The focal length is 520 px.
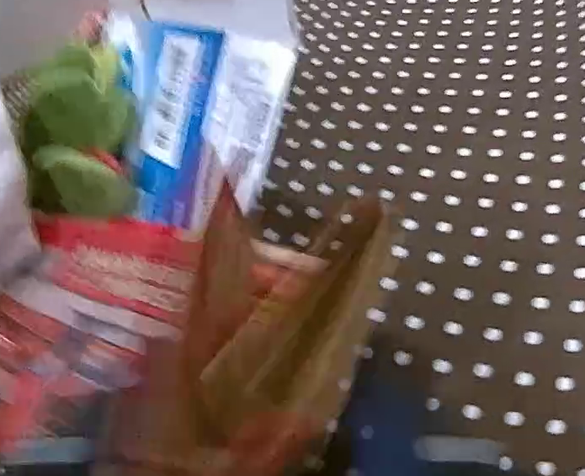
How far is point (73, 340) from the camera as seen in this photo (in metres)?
0.129

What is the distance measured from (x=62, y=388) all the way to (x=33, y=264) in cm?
5.9

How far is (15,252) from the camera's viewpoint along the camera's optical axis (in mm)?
158

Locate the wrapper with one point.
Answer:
(278, 323)

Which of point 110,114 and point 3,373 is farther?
point 110,114

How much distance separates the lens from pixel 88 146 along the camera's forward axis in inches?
6.84

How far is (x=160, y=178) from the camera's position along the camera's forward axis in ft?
0.570

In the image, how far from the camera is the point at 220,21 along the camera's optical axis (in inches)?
5.92

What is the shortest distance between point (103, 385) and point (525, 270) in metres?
0.122

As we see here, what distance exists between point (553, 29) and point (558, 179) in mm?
99

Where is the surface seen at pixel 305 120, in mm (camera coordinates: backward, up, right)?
(-217, 50, 6)

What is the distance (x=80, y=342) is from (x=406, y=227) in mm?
107

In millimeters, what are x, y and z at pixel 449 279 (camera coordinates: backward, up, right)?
(-152, -13, 48)

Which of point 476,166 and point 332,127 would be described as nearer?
point 476,166

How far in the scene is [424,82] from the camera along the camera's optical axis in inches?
8.33

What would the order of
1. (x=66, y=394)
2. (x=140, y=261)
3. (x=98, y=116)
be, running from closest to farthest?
(x=66, y=394), (x=140, y=261), (x=98, y=116)

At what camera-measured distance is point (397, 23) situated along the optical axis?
0.249 m

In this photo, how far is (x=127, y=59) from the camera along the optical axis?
7.24 inches
